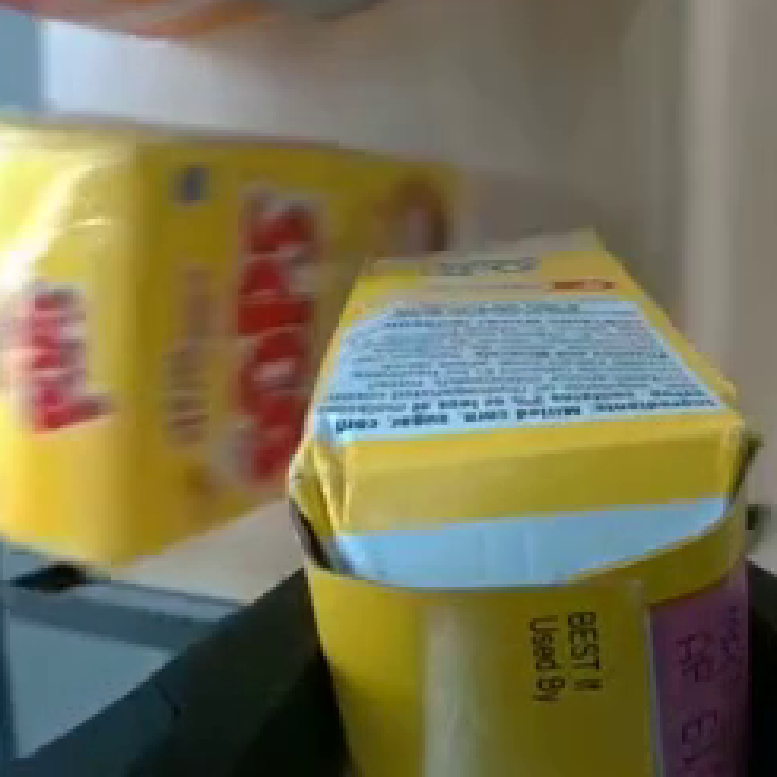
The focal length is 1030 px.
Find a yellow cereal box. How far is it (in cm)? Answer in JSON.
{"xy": [521, 458], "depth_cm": 7.8}
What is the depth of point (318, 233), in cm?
20.9
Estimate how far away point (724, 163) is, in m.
0.37
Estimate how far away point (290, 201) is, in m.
0.20
